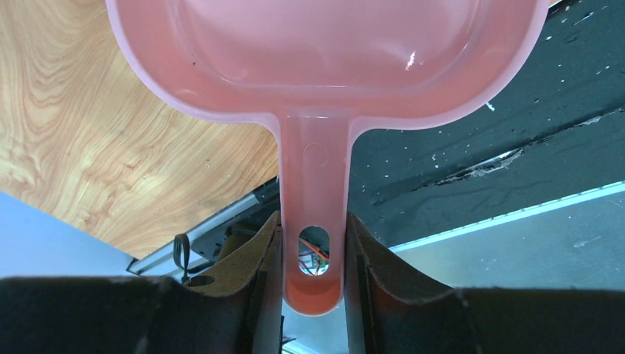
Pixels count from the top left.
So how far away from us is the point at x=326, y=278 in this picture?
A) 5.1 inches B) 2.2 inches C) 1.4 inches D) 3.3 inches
A) 5.1 inches

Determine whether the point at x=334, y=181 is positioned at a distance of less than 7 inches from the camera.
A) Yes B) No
A) Yes

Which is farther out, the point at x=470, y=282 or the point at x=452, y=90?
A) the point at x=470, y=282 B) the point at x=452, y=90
A) the point at x=470, y=282

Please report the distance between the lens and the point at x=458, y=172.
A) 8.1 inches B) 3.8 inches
A) 8.1 inches

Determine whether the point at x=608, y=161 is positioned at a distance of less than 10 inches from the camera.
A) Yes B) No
A) Yes

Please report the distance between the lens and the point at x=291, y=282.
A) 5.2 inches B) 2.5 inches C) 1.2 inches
A) 5.2 inches

